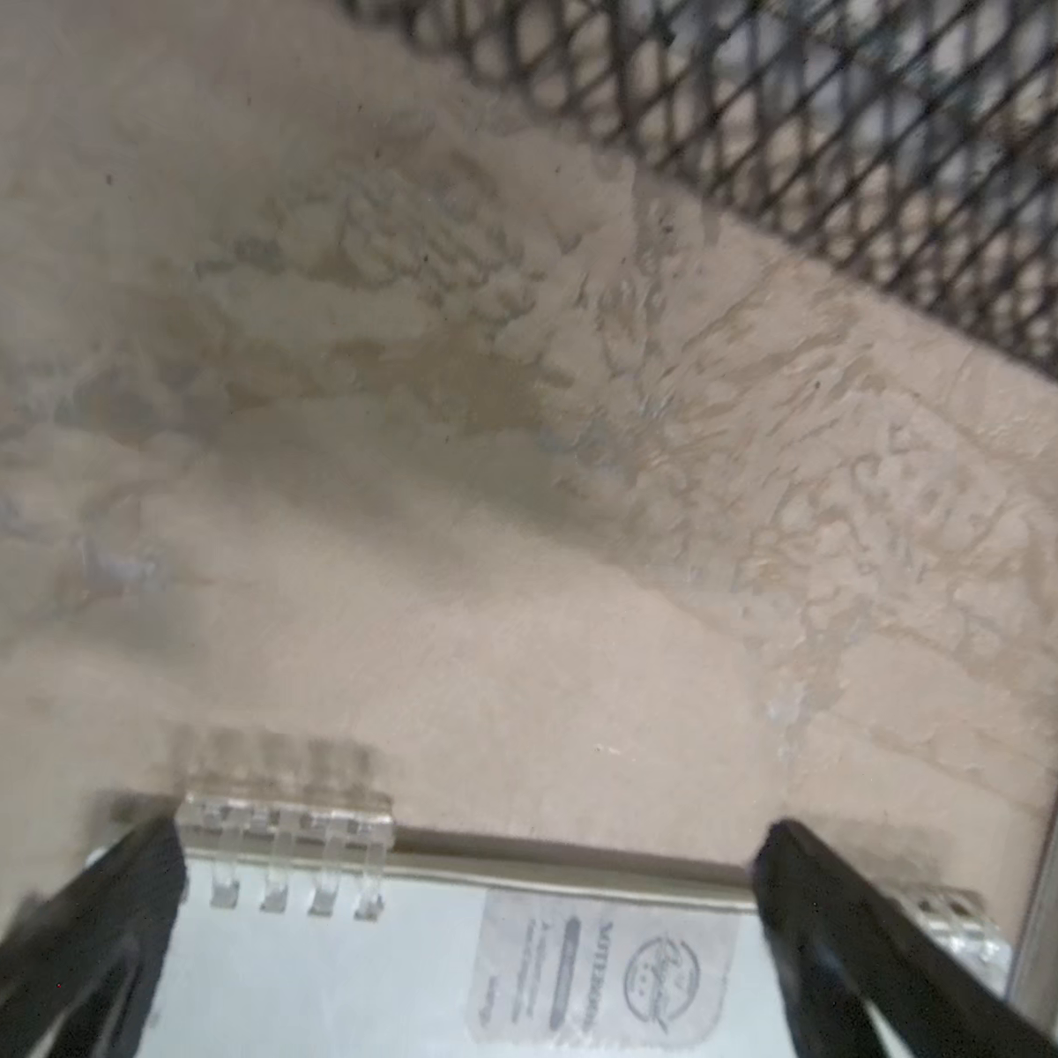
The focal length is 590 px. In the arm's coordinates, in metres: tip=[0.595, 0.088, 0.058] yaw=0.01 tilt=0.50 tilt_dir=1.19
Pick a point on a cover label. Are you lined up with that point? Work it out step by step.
Cover label: at (601, 971)
Going straight down, the gripper lands at: (450, 765)
Error right in the picture ≈ 0.033 m
Error up in the picture ≈ -0.044 m
Picture right, in the arm's axes = (cos(yaw), sin(yaw)) = (cos(0.01), sin(0.01)) = (1.000, 0.010)
Picture up, in the arm's axes = (-sin(yaw), cos(yaw)) = (-0.010, 1.000)
Move = error right * picture right + error up * picture up = 0.033 * (1.000, 0.010) + (-0.044) * (-0.010, 1.000) = (0.033, -0.044) m
Target = tip + move = (0.595, 0.088) + (0.033, -0.044) = (0.628, 0.044) m
Distance to move = sqrt(0.033^2 + (-0.044)^2) = 0.055 m
Lined up (within 0.02 m)? 0.055 >= 0.02, so no
